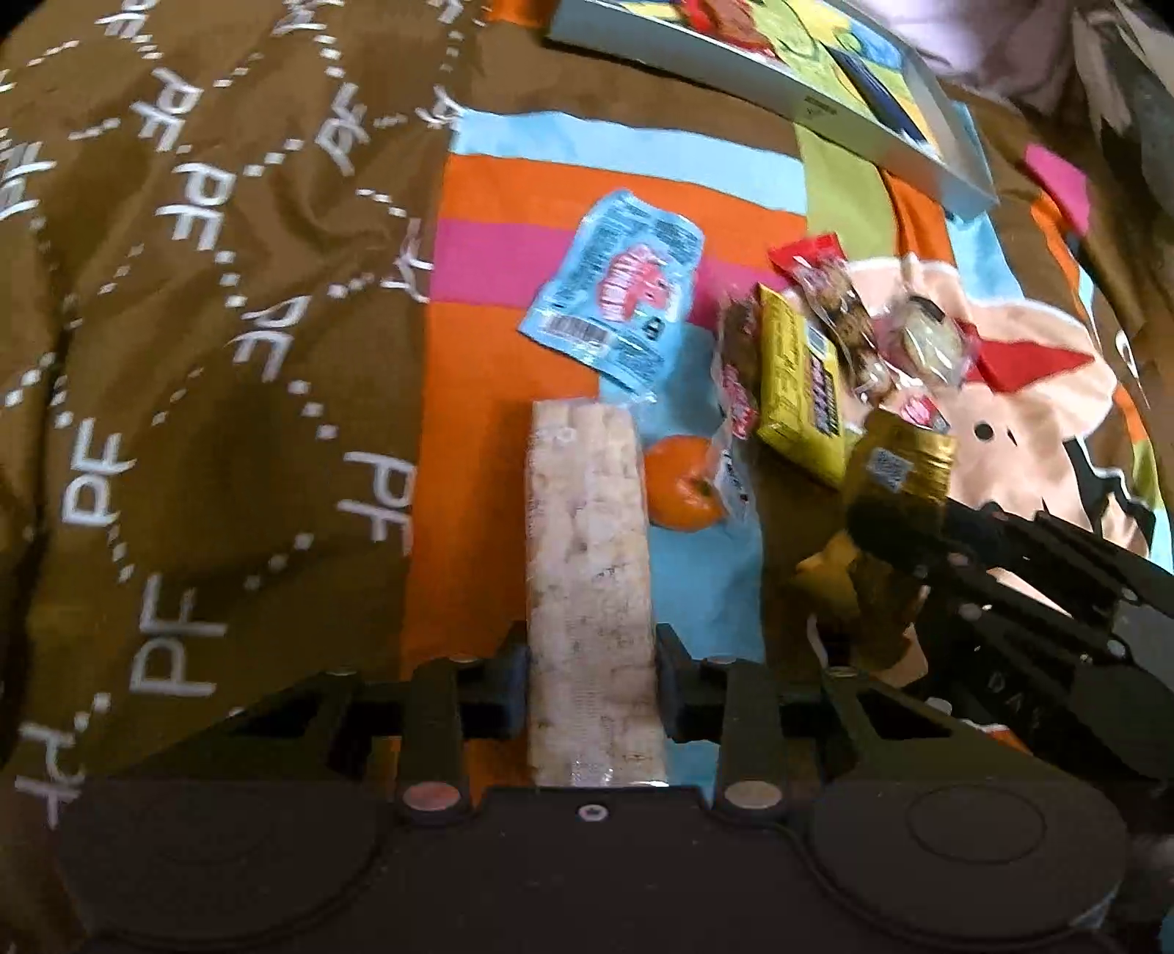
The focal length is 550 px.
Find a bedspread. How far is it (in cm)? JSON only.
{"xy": [221, 309], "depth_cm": 14.0}
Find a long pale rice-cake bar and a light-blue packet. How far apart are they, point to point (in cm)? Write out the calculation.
Long pale rice-cake bar: at (588, 558), depth ≈ 14.7 cm
Light-blue packet: at (624, 290), depth ≈ 22.0 cm
Offset in the image plane ≈ 10.6 cm
Depth offset = 22.0 − 14.7 = 7.3 cm
Total distance = √(offset in the image plane² + depth offset²) = √(10.6² + 7.3²) = 12.9 cm
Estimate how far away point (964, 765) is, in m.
0.057
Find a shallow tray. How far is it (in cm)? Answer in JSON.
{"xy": [826, 104], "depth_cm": 24.2}
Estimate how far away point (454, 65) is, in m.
0.197
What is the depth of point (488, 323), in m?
0.205
